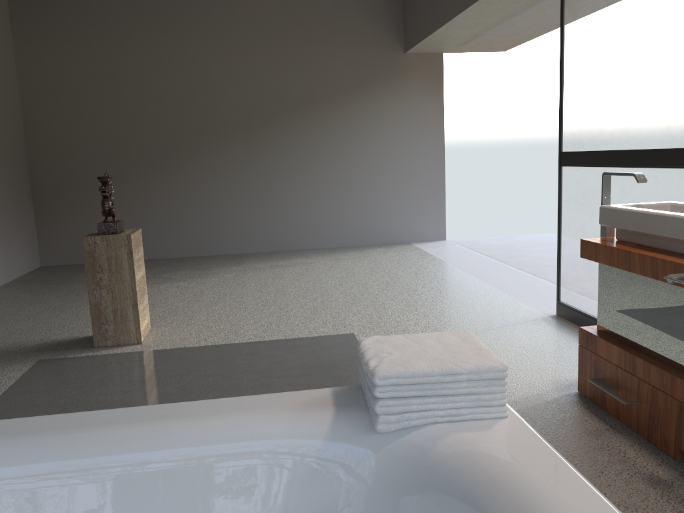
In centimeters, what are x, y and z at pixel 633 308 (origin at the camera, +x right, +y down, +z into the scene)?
(116, 23, 235)

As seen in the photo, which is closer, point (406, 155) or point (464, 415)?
point (464, 415)

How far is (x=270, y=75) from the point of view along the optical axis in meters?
6.99

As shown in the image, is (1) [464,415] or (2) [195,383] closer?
(1) [464,415]

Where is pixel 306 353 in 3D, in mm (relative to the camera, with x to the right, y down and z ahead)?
(-202, 594, 3414)

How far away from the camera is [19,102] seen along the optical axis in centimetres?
661

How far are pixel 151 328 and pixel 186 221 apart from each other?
319 cm

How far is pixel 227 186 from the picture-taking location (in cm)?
710

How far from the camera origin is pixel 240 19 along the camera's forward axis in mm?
6848

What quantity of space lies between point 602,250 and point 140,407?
1893 mm

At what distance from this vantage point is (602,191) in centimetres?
274

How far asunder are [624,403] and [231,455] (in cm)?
162

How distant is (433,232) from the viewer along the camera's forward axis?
24.8ft

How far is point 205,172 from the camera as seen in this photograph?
7.04 m

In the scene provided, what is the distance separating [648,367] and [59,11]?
6.84 meters

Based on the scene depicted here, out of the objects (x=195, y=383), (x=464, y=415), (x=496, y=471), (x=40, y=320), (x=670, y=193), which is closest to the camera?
(x=496, y=471)

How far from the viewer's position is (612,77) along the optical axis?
5450mm

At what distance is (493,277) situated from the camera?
5244 millimetres

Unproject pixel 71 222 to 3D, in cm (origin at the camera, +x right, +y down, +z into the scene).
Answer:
(-316, -33, 691)

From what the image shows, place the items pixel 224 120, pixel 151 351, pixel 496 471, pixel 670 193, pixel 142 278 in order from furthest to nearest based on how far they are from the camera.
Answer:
pixel 224 120
pixel 670 193
pixel 142 278
pixel 151 351
pixel 496 471

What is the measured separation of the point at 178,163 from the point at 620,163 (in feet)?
16.9

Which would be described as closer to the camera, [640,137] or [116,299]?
[116,299]

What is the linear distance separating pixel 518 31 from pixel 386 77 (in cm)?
167
